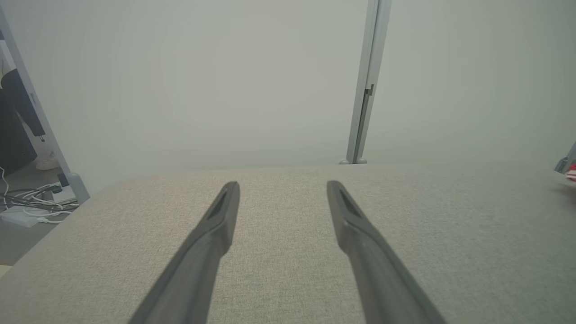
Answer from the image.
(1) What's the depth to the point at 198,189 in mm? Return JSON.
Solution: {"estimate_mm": 405}
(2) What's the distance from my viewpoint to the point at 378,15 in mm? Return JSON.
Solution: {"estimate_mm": 636}
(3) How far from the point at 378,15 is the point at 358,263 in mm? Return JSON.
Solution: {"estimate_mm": 784}
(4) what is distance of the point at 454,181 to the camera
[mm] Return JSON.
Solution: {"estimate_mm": 434}
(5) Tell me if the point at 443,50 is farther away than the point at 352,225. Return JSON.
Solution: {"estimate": true}
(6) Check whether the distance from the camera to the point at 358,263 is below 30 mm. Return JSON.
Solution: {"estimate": false}
